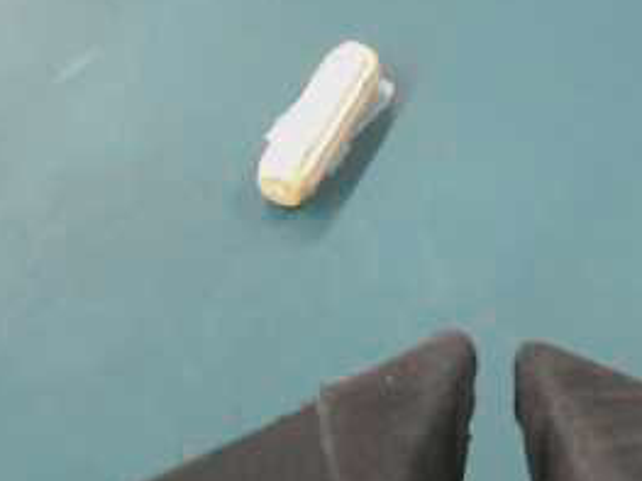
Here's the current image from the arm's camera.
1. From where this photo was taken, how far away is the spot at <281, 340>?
Around 7.7 inches
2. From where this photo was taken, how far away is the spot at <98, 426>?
Around 7.4 inches
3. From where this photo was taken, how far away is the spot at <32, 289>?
Around 7.7 inches
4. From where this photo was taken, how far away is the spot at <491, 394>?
Around 7.6 inches
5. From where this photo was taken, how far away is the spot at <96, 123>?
Around 8.3 inches
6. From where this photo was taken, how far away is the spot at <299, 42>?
Around 8.6 inches
